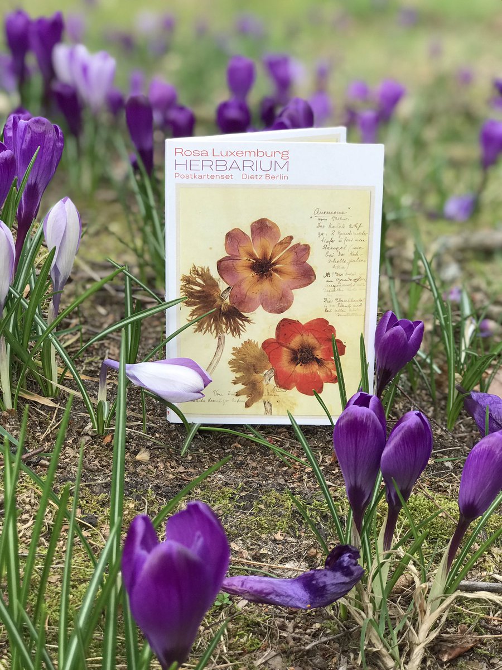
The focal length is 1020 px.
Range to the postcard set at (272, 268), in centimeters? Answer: The camera is 54 cm from the postcard set at (272, 268).
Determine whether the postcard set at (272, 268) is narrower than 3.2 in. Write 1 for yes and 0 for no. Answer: 0
